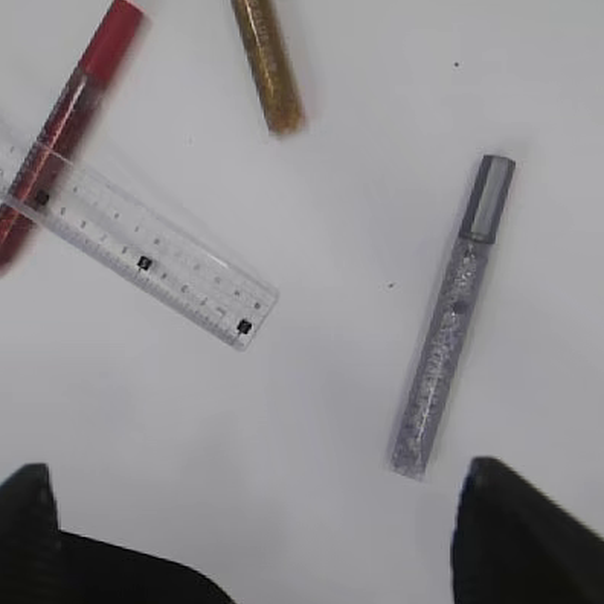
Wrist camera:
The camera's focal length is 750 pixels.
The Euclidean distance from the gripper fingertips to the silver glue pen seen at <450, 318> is 19 centimeters.
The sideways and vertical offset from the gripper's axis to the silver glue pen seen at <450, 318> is 8 centimeters right and 4 centimeters down.
